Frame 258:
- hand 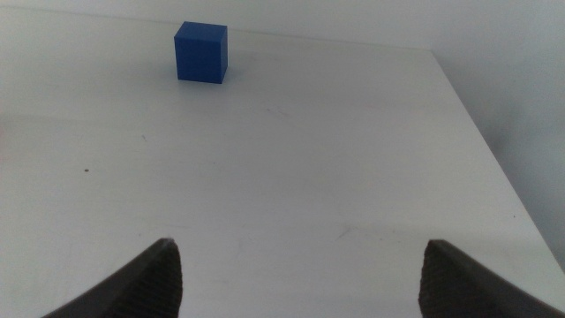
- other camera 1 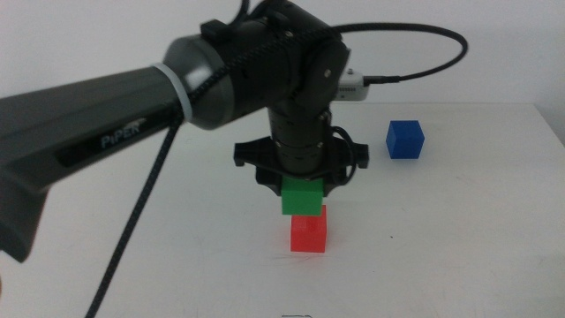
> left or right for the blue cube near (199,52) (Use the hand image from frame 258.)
Left, judging by the image.
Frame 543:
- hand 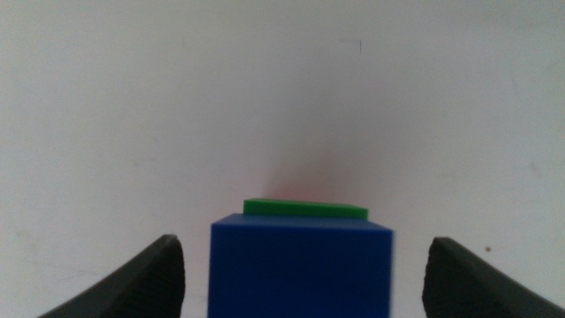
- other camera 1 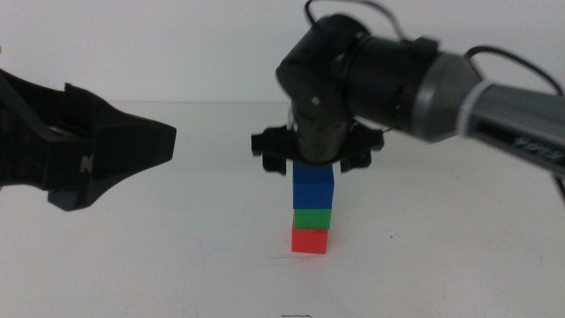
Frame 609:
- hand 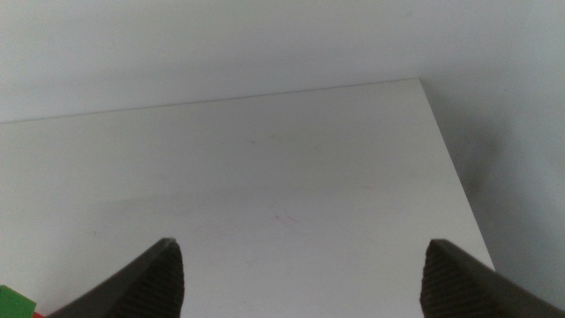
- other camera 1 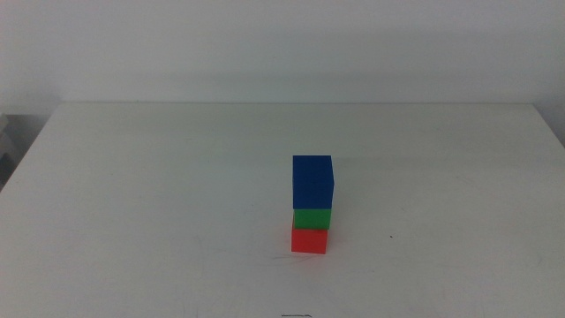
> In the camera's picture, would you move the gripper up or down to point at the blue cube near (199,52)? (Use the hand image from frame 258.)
Shift up.
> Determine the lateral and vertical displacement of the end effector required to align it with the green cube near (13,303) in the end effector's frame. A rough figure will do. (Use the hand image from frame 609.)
24cm to the left and 17cm down, roughly.
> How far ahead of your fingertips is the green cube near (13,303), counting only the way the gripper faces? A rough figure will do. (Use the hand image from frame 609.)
18cm more.
